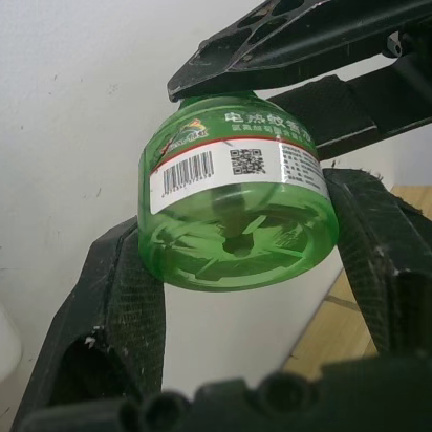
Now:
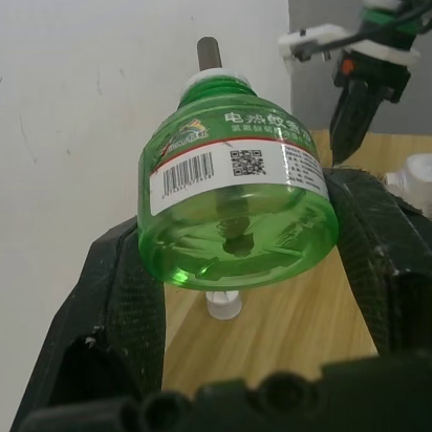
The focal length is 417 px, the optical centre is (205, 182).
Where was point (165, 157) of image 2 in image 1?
on the gripper
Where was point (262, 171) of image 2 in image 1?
moved
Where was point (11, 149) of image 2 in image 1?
hidden
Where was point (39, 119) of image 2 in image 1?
hidden
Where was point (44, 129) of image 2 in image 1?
hidden
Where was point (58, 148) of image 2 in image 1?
hidden
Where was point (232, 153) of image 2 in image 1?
moved
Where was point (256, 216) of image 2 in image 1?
moved
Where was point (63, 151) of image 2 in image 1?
hidden
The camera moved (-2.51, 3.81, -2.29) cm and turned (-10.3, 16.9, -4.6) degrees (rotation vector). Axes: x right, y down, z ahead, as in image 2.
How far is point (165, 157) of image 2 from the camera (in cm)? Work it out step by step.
Match in image 1: it moves with the camera, so can't triangulate
Depth ≈ 8.6 cm
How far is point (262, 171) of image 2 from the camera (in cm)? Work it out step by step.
Match in image 1: it moved, so can't triangulate
Depth ≈ 7.8 cm
